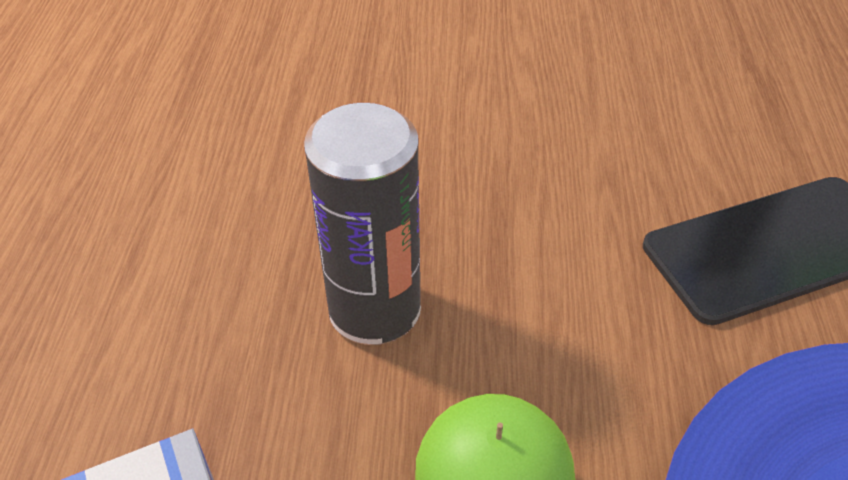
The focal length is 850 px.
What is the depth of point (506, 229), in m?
0.535
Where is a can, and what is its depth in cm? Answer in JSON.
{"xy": [367, 219], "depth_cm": 39.7}
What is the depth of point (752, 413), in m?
0.429
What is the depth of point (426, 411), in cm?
44.6
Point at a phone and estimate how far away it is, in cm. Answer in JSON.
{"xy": [756, 251], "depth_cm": 51.0}
